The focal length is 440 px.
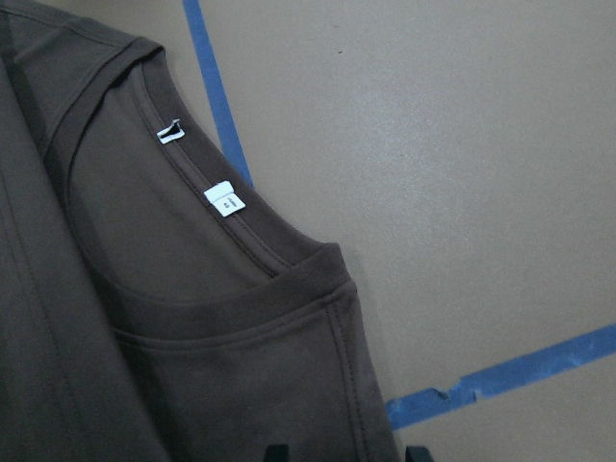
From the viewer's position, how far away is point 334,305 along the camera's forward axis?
0.620 feet

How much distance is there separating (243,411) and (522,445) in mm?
104

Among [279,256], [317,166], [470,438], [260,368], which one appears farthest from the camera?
[317,166]

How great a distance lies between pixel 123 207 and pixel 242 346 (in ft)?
0.322

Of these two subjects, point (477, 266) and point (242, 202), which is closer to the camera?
point (477, 266)

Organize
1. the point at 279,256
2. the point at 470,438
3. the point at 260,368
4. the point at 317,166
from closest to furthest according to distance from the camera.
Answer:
the point at 470,438 < the point at 260,368 < the point at 279,256 < the point at 317,166

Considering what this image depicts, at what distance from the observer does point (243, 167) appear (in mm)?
229

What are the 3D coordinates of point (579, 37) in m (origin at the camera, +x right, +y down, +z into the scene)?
(0.146, -0.104, 0.238)

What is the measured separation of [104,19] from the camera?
296 millimetres

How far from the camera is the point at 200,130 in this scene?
0.242m

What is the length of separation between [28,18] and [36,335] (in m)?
0.232

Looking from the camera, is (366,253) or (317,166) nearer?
(366,253)

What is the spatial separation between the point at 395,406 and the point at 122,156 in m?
0.186

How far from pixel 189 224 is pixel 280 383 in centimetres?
8.9

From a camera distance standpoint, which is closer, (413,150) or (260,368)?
(260,368)

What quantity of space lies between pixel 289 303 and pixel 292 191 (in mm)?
58

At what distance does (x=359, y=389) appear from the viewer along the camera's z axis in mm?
174

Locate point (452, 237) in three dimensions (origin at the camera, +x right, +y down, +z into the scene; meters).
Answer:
(0.064, 0.003, 0.198)

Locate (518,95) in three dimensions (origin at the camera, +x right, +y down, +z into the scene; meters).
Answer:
(0.107, -0.068, 0.227)

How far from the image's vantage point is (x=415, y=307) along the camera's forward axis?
186mm

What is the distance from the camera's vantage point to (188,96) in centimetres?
25.6

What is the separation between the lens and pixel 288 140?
233 mm

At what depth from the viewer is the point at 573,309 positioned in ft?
0.581
